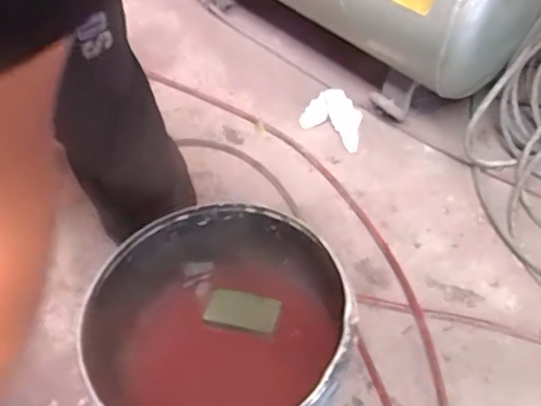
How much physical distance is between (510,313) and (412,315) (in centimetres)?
18.4

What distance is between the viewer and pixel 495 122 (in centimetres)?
119.1

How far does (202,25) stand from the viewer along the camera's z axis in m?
1.538

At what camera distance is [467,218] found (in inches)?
43.62

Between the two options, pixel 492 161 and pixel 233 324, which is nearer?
pixel 233 324

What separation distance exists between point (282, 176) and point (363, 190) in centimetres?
17.3

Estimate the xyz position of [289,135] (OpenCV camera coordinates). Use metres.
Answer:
(0.047, -0.148, 1.272)

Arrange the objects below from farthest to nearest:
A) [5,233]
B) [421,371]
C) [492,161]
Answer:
[492,161] → [421,371] → [5,233]

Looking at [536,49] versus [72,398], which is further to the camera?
[536,49]

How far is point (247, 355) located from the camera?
0.818 meters

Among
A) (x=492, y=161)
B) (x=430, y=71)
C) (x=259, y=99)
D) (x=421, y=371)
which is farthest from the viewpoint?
(x=259, y=99)

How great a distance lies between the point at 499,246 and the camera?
1.070 m

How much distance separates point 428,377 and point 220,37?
996 millimetres

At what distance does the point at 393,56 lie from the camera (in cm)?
110.1

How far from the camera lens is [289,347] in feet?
2.624

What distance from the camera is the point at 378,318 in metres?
0.990

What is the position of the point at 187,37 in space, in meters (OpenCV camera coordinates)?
(-0.202, -0.419, 1.518)

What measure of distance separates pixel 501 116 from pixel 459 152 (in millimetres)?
124

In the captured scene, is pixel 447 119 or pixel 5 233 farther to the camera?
pixel 447 119

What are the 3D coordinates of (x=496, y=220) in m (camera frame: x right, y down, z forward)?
(0.460, 0.035, 1.111)

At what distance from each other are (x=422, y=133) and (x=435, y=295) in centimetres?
39.1

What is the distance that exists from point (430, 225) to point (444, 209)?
46mm

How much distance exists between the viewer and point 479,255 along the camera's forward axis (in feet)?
3.460
